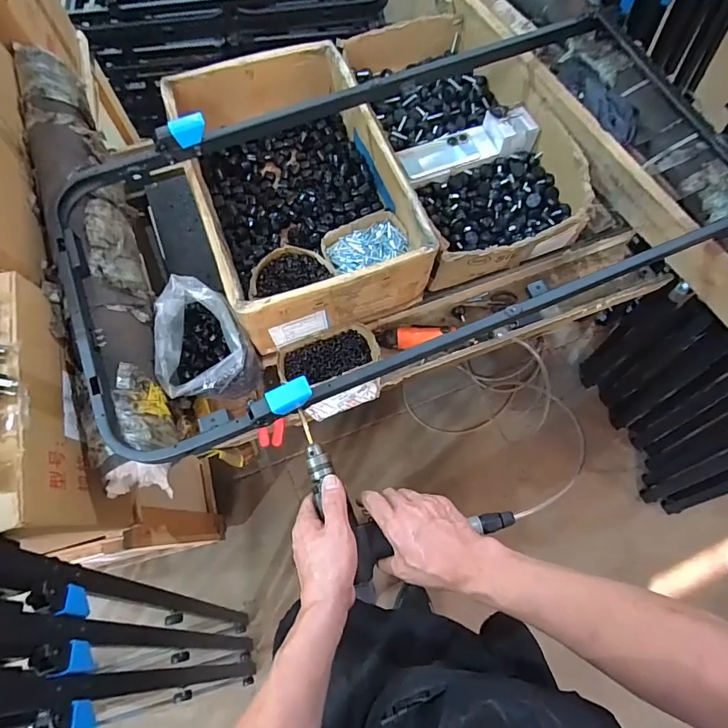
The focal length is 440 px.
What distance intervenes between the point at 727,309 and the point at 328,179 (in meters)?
0.798

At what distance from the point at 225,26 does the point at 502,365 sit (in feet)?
4.797

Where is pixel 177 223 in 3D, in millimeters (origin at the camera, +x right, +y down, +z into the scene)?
(-408, -307, 965)

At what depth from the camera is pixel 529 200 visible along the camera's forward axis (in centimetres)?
91.9

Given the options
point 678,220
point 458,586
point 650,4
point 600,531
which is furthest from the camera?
point 600,531

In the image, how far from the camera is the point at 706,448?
1308 millimetres

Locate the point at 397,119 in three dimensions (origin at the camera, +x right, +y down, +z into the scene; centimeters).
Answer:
(7.4, -54.3, 98.2)

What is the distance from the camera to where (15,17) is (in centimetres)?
81.1

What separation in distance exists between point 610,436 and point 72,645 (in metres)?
1.523

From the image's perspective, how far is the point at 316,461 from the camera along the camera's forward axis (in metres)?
0.555

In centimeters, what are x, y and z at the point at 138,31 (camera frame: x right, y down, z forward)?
(-72.6, -107.2, 142.4)

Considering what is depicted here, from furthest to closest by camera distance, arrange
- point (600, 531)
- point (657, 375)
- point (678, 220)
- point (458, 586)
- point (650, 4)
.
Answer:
point (600, 531) → point (657, 375) → point (650, 4) → point (678, 220) → point (458, 586)

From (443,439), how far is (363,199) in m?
0.818

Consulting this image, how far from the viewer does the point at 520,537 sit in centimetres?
154.7

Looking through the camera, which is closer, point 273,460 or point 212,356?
point 212,356

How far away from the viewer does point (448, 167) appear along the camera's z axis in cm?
91.1

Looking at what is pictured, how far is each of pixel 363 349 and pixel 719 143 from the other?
717 mm

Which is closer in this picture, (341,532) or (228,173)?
(341,532)

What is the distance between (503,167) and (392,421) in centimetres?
82.5

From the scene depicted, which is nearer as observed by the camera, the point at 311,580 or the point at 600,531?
the point at 311,580

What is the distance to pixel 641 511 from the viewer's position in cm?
143.9

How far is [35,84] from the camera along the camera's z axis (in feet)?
2.602

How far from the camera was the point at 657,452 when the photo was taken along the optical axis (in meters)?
1.481
